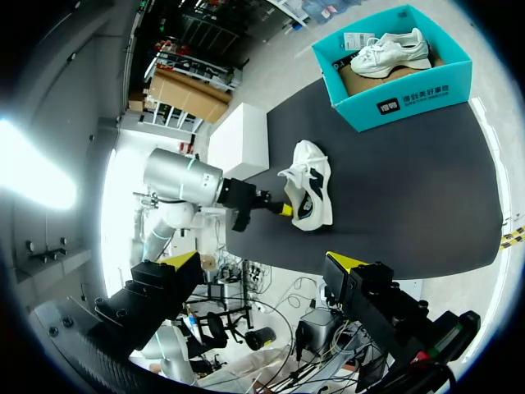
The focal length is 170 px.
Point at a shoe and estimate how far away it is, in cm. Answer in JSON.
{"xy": [312, 190], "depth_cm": 45.7}
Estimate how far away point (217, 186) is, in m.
0.367
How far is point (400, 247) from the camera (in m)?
0.311
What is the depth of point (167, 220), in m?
0.405
